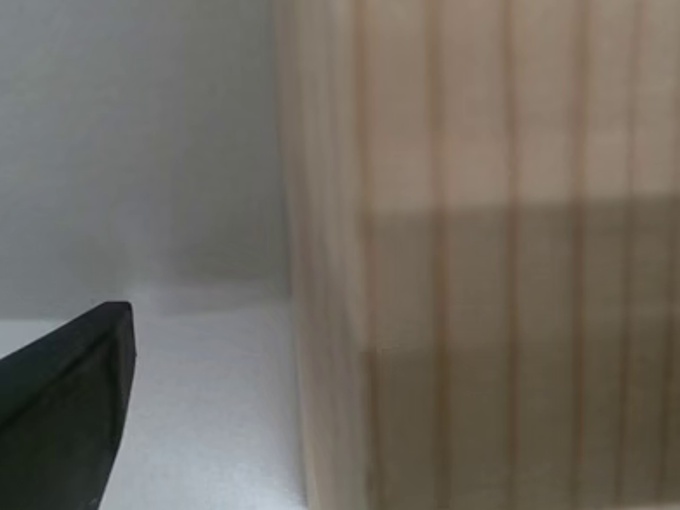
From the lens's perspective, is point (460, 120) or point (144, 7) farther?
point (144, 7)

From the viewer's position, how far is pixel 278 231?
0.13 m

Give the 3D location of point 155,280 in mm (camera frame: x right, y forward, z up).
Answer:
(-34, 125, -5)

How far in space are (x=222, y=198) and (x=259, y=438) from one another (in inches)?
1.89

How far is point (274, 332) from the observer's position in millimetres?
131

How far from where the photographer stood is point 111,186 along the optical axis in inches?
4.72

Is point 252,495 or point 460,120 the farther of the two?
point 252,495

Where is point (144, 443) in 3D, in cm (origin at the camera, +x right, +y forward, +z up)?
(-3.8, 13.2, -3.7)

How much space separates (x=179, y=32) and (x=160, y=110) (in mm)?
14

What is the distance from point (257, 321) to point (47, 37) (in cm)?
6.4

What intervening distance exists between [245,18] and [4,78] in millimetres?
44

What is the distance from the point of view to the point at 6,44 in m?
0.11

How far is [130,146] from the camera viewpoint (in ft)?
0.39

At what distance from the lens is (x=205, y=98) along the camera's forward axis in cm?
11.9

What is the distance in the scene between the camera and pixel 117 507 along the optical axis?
0.438ft

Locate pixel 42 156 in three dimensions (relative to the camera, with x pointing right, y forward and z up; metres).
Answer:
(-0.053, 0.117, 0.017)

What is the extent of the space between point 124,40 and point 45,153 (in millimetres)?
24

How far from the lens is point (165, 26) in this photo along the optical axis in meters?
0.12

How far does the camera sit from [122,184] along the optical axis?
120 millimetres

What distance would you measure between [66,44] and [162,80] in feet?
0.06
